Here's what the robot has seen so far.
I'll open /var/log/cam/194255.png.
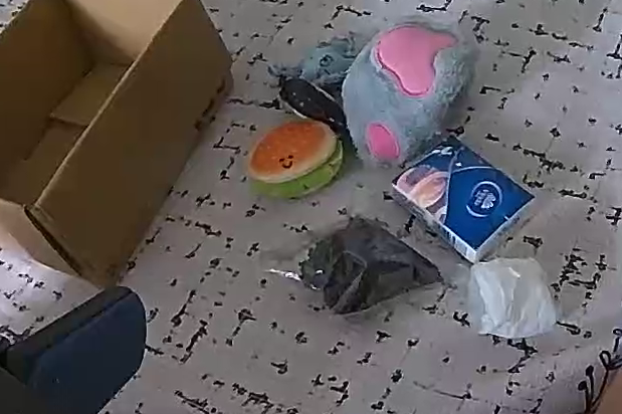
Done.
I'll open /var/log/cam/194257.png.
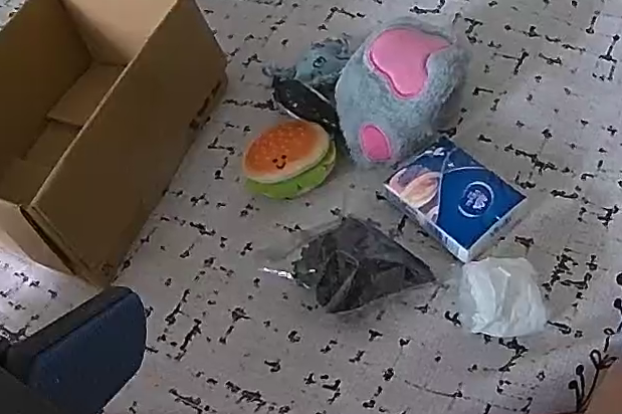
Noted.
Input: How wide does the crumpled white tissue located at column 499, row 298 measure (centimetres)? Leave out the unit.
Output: 4.9
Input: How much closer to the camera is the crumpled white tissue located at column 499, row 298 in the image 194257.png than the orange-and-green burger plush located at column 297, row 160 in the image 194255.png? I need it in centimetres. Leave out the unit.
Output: 7.8
